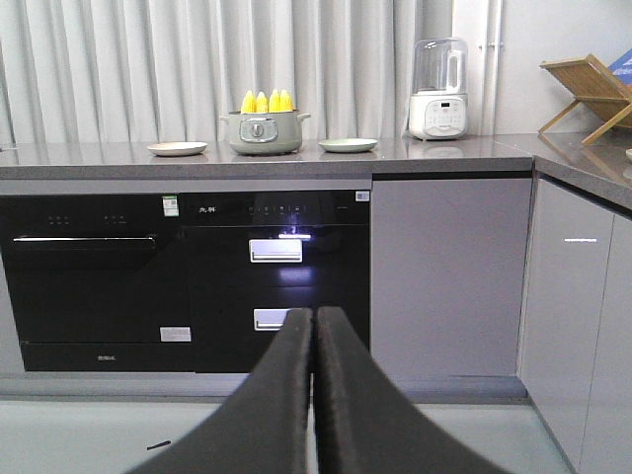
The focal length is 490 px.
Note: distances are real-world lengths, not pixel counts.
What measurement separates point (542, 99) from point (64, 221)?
5.842ft

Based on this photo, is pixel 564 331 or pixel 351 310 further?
pixel 351 310

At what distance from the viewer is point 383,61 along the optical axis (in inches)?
75.33

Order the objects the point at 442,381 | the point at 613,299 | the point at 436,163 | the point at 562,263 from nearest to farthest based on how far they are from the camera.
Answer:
the point at 613,299 < the point at 562,263 < the point at 436,163 < the point at 442,381

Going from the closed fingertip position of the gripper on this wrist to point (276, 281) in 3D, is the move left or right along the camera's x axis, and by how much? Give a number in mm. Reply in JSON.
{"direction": "left", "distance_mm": 122}

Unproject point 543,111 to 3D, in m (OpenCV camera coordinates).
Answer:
(0.900, -0.436, 1.955)

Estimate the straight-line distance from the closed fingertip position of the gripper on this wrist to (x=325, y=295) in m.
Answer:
1.45

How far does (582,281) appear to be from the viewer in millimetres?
1144

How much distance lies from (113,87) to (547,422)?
1.95 m

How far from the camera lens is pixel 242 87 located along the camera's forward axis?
2.00 metres

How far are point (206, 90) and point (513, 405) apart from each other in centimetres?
161.9

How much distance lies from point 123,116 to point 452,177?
139.9cm

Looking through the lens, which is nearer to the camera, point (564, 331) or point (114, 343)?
point (564, 331)

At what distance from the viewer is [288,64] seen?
6.370 feet

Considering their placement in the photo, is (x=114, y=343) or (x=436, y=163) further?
(x=114, y=343)

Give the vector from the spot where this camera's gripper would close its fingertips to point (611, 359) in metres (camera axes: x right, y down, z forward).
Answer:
(0.610, 0.256, 0.902)

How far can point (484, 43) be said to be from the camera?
1.88 m

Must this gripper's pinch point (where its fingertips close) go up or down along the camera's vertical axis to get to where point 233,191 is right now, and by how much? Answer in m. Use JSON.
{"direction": "up", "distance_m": 0.121}

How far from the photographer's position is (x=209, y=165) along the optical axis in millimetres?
1444

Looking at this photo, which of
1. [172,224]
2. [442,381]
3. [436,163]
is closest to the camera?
[436,163]

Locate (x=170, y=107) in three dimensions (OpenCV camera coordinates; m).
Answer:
(-0.598, -0.472, 2.034)

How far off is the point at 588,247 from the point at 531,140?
71.9 cm

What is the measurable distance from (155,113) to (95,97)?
257 millimetres

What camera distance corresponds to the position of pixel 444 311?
1541mm

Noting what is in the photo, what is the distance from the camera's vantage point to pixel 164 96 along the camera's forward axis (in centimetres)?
201.9

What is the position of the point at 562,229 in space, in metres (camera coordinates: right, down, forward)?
(0.618, 0.021, 1.240)

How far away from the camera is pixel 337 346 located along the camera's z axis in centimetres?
9.6
